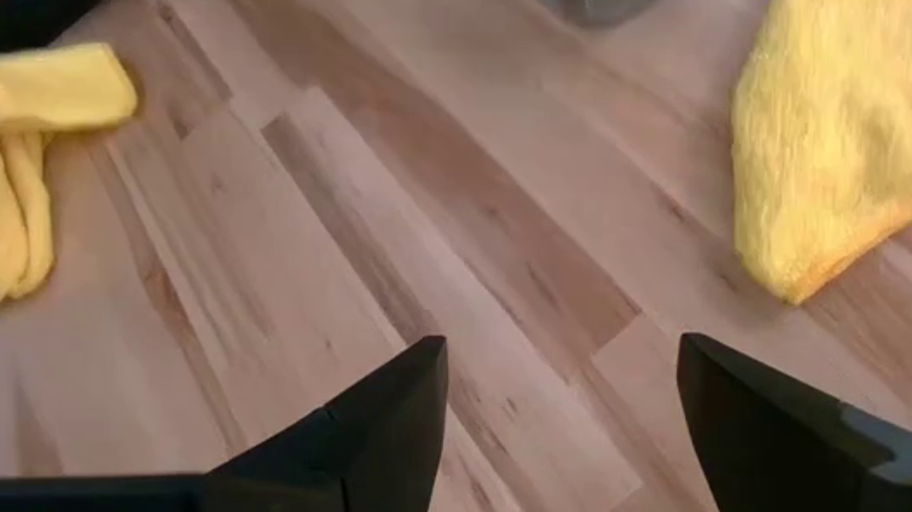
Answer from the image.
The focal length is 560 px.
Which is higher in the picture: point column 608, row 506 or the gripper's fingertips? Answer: The gripper's fingertips.
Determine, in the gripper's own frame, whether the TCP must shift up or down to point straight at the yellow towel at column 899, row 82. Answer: Up.
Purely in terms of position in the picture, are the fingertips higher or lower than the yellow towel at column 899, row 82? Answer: Lower.
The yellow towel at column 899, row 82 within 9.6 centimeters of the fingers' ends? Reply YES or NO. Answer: NO.
